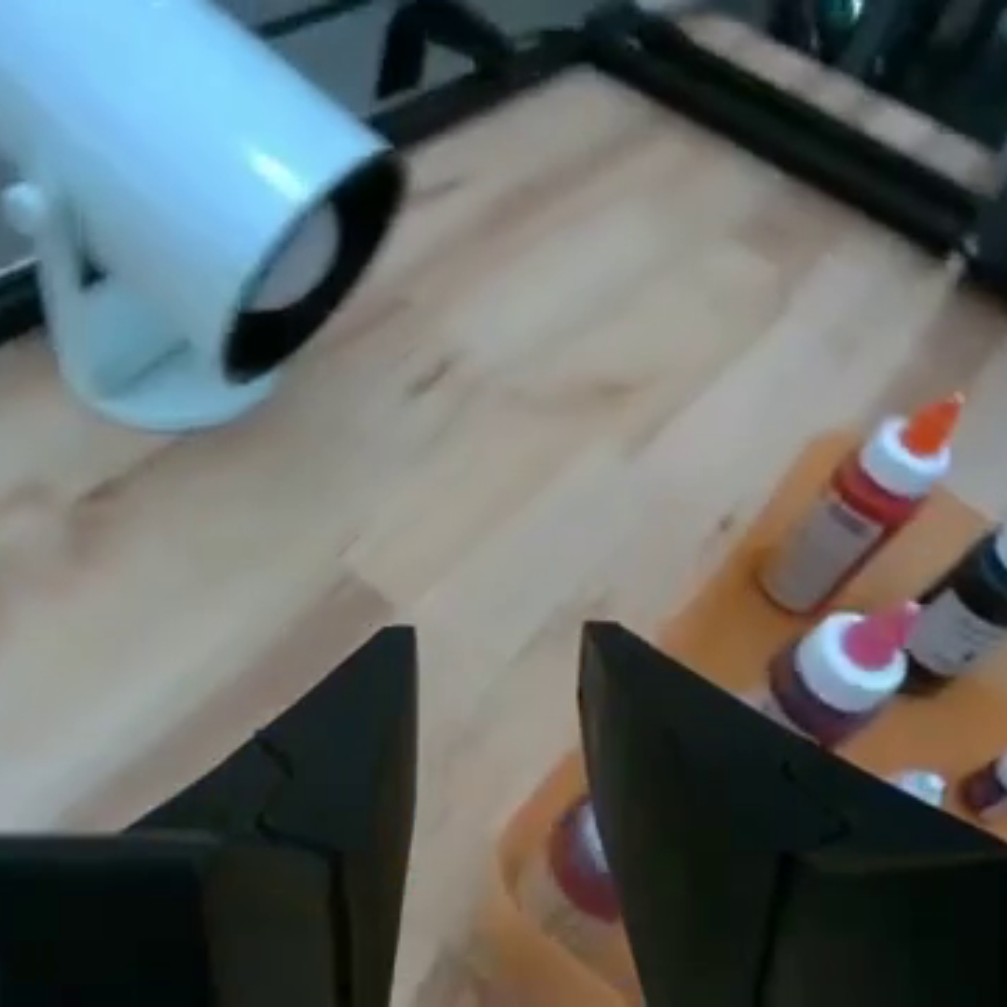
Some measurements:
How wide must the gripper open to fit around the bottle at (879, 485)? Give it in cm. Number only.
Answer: 3.3
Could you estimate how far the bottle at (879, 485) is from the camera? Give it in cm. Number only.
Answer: 33.9
